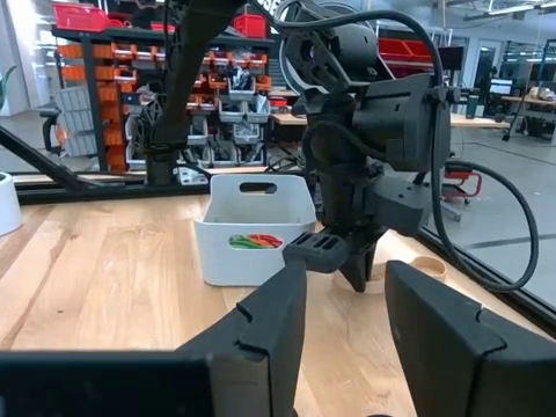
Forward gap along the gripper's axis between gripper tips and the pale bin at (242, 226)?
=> 26.5 cm
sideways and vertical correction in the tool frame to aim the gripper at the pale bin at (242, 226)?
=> 7.9 cm left, 9.6 cm down
